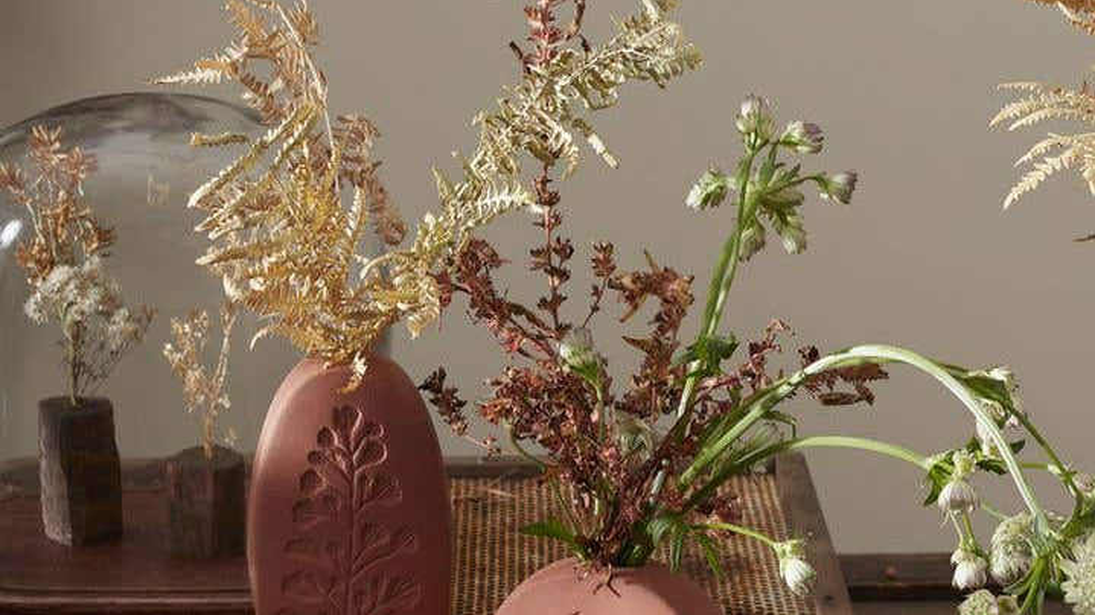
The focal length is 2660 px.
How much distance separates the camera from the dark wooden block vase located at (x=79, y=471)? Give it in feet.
Roughly 4.3 ft
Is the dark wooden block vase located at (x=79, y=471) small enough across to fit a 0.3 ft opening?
Yes
